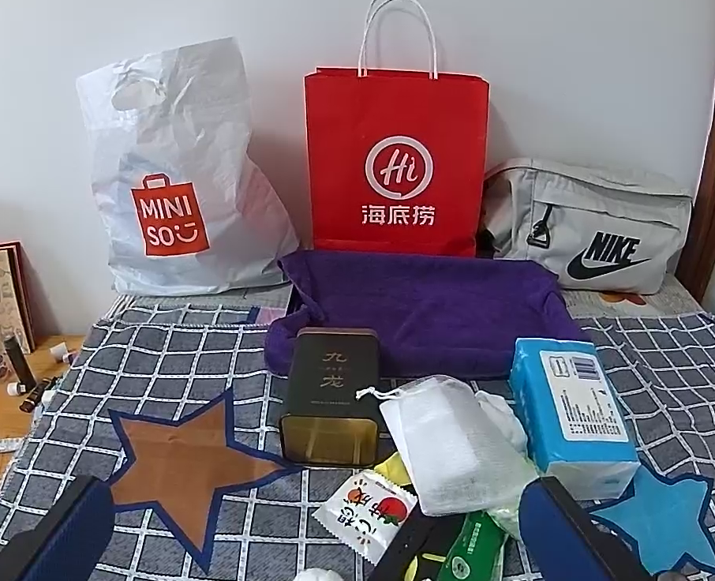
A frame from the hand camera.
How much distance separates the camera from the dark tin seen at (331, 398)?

It's 15.1 in away.

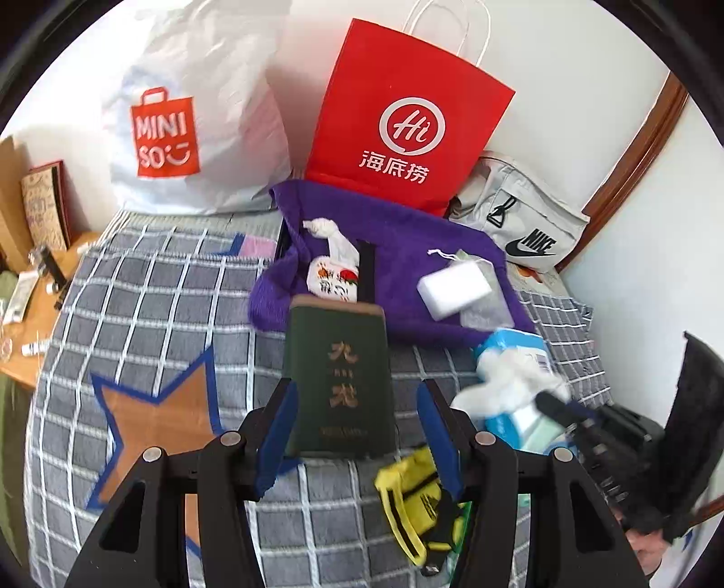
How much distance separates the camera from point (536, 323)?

It's 16.1 in away.

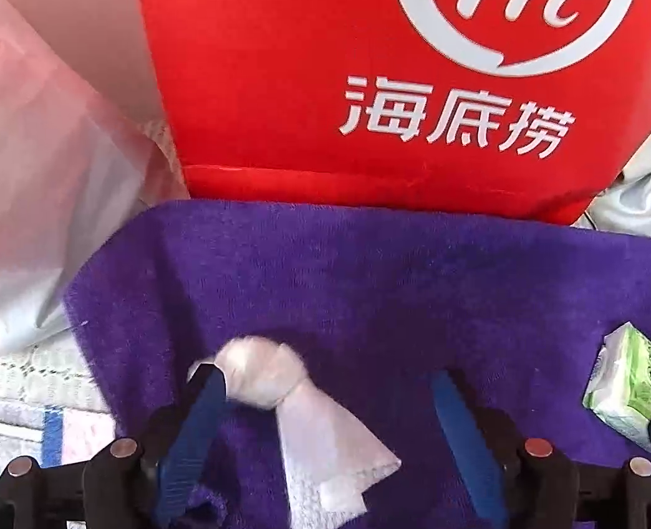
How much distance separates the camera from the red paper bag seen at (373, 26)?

It's 3.9 in away.

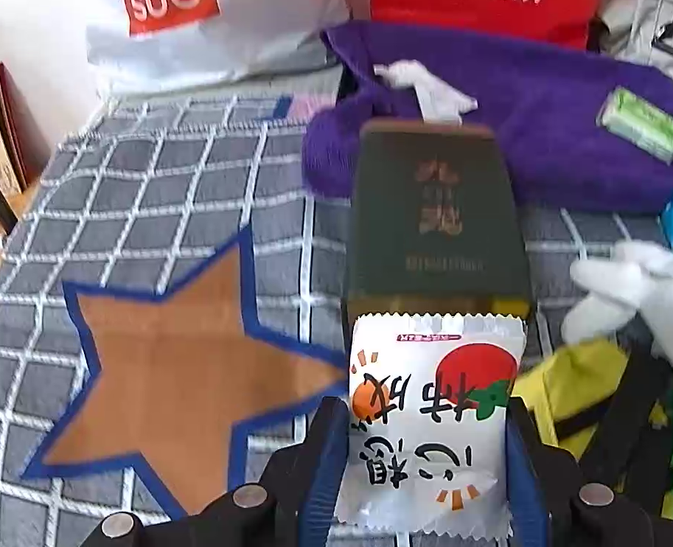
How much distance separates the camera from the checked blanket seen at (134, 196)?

It's 11.9 in away.

